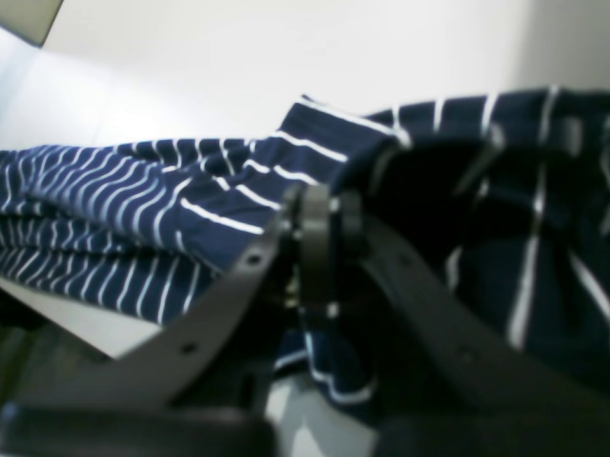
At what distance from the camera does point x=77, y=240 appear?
Point x=77, y=240 appears at a camera distance of 35.0 cm.
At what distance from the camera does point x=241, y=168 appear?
Point x=241, y=168 appears at a camera distance of 25.9 cm.
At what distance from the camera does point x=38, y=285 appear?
Point x=38, y=285 appears at a camera distance of 38.1 cm.
